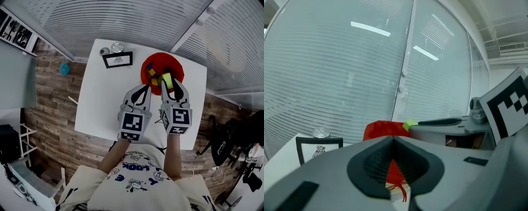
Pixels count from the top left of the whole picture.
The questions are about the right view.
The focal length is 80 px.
Q: How much farther from the viewer is pixel (351, 58) than the container seen at (381, 129)? Reply in plain English.
A: 6.1 cm more distance.
Q: Depth of pixel (333, 113) from the viewer? Reply in plain English.
A: 33.3 cm, roughly.
Q: Depth comparison between pixel (331, 130) and pixel (422, 77): which is farther? Reply in plain English.
A: I think pixel (422, 77).
